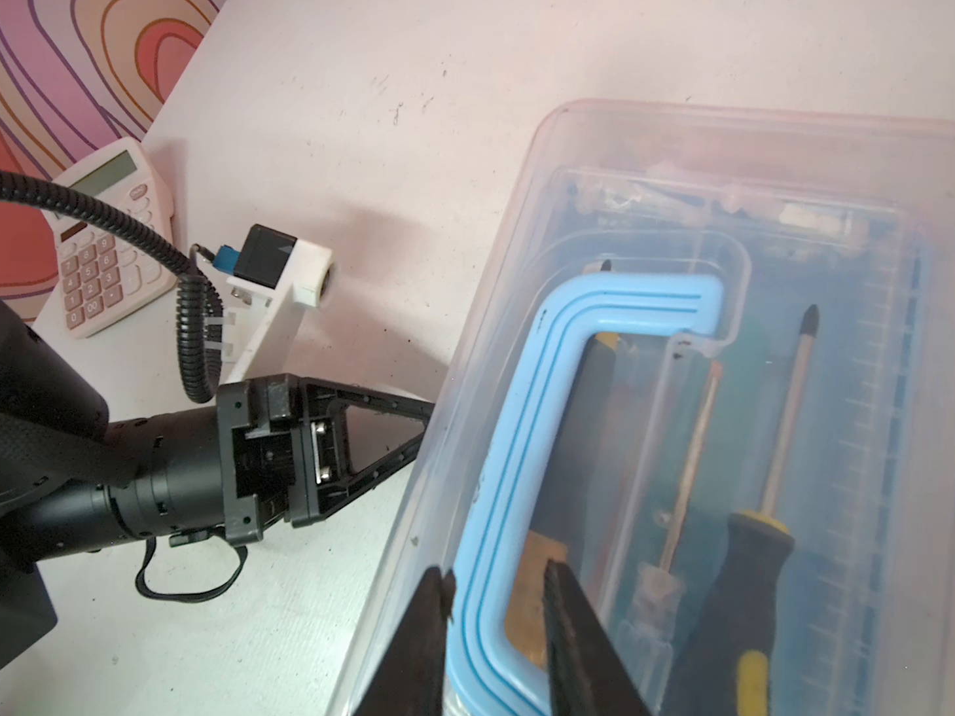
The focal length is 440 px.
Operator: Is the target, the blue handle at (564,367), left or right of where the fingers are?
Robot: Right.
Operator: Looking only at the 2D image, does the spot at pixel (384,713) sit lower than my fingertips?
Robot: Yes.
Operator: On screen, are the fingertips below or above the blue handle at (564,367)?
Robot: Below.
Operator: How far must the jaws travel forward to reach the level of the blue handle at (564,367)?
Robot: Around 6.6 centimeters.
